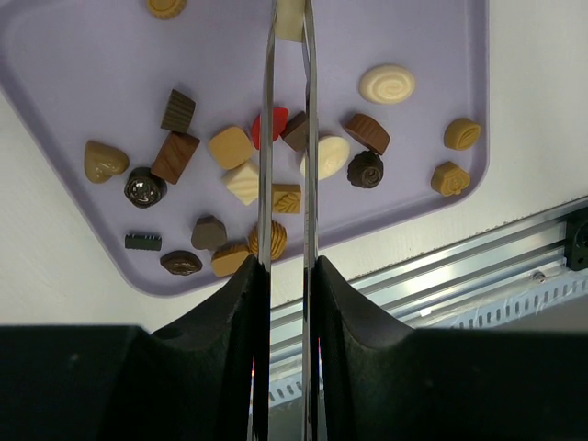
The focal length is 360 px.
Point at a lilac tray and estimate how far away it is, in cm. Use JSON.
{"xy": [90, 69], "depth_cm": 22.4}
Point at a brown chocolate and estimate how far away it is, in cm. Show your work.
Pixel: (364, 129)
Endpoints: (351, 119), (387, 146)
Apparent size = sqrt((387 - 351)^2 + (146 - 119)^2) = 45 px
Actual size: about 3.3 cm
Distance from the camera = focal length * actual size / apparent size = 360 * 3.3 / 45 = 26.4 cm
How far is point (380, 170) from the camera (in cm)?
27.1
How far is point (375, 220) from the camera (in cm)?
30.8
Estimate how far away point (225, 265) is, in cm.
28.7
